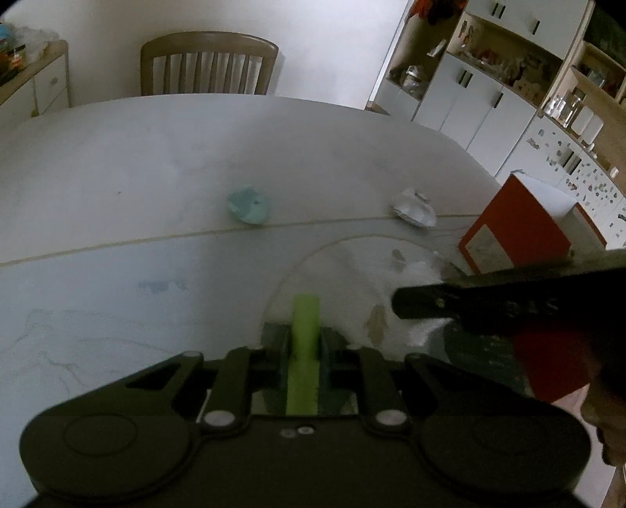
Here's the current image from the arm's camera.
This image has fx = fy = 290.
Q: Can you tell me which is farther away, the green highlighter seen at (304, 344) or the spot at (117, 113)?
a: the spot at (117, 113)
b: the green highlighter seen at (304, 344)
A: a
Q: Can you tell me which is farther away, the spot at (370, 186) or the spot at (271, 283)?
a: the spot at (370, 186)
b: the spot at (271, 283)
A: a
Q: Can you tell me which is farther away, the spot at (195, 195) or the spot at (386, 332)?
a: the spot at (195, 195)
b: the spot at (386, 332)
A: a
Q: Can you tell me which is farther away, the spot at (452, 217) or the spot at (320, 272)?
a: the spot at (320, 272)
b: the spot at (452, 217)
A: b
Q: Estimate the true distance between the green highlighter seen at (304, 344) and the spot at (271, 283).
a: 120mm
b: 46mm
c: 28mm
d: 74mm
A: d
